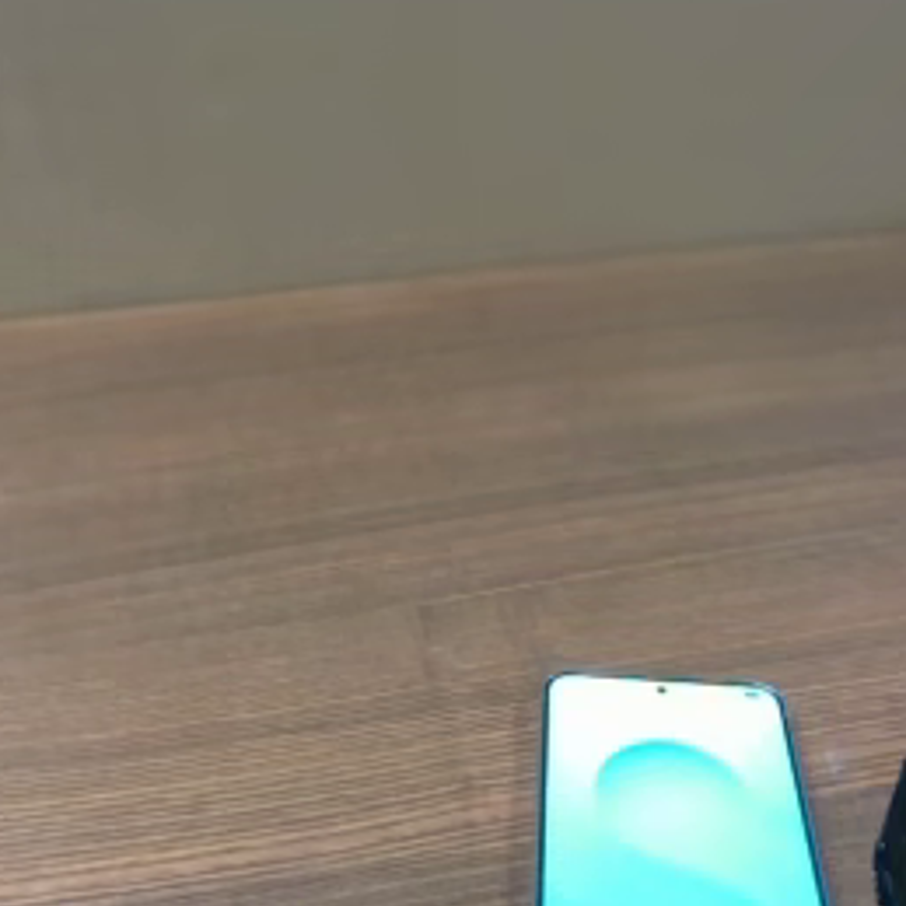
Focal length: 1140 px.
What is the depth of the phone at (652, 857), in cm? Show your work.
Physical size ≈ 6.7 cm
Opposite edges: (543, 857), (813, 857)
Apparent size = 813 − 543 = 270 px
Distance = focal length × physical size ÷ apparent size = 1140 × 6.7 ÷ 270 = 28.3 cm
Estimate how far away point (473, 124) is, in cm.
61.1
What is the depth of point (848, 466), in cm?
45.4
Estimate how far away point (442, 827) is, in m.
0.309
